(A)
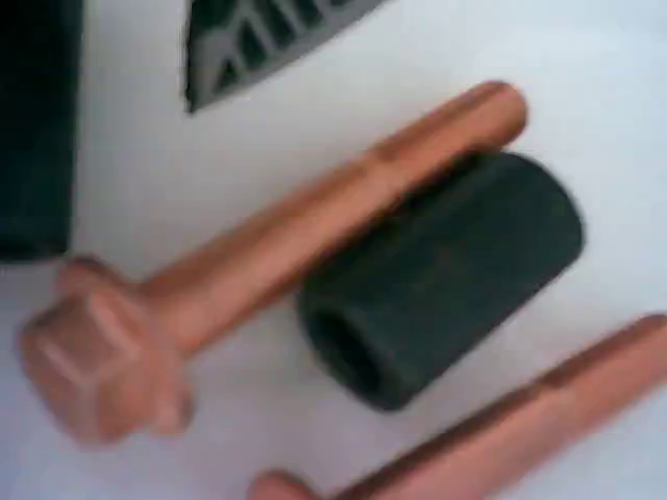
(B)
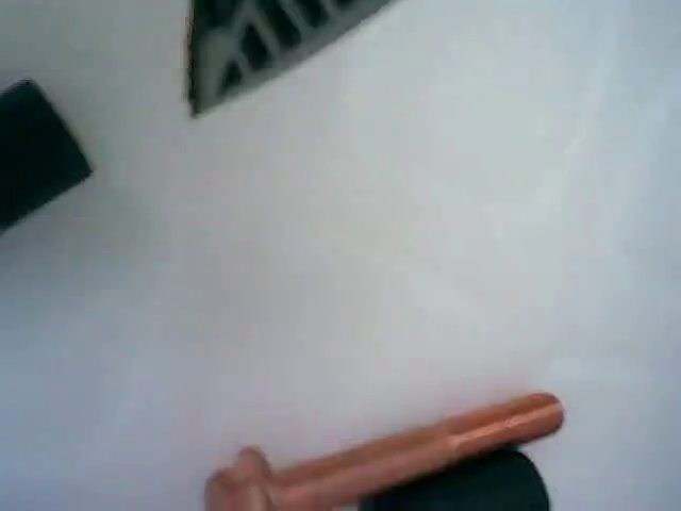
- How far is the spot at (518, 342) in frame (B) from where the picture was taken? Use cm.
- 18.1 cm
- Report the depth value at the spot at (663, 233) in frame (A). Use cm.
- 12.5 cm
